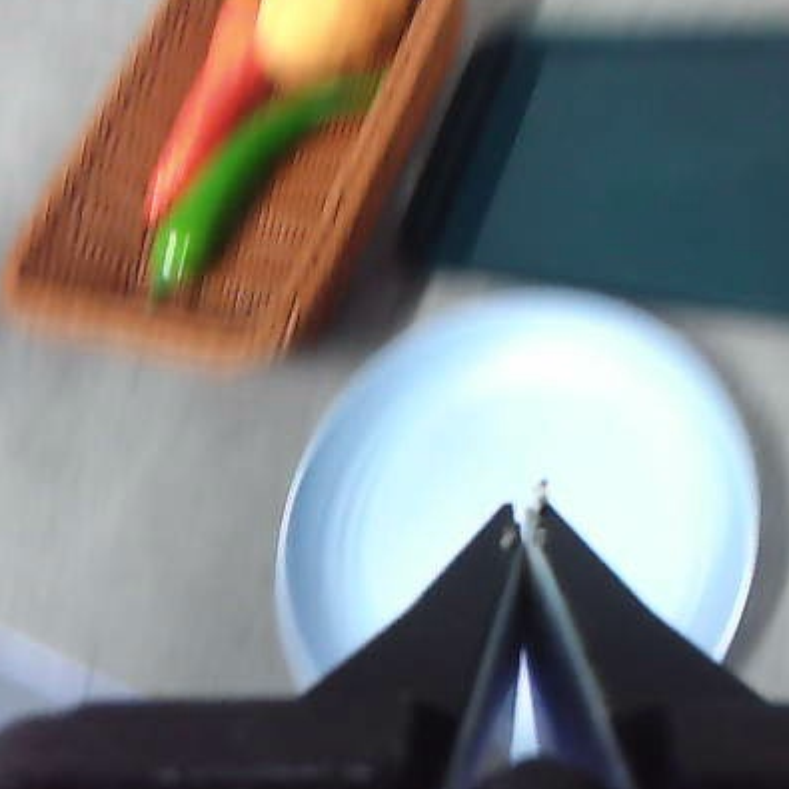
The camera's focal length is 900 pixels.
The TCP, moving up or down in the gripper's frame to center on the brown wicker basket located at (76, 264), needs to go 6.1 centimetres down.
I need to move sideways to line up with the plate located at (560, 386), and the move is 1.6 centimetres right.
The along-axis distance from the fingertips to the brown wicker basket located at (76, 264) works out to 36.0 centimetres.
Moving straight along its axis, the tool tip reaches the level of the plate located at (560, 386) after 24.9 centimetres.
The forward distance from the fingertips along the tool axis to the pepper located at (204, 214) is 35.5 centimetres.
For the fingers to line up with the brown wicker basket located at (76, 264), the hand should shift 24.2 centimetres left.
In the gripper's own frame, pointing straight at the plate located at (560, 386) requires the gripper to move down.
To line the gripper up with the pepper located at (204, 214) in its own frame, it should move 16.8 centimetres left and 3.2 centimetres down.
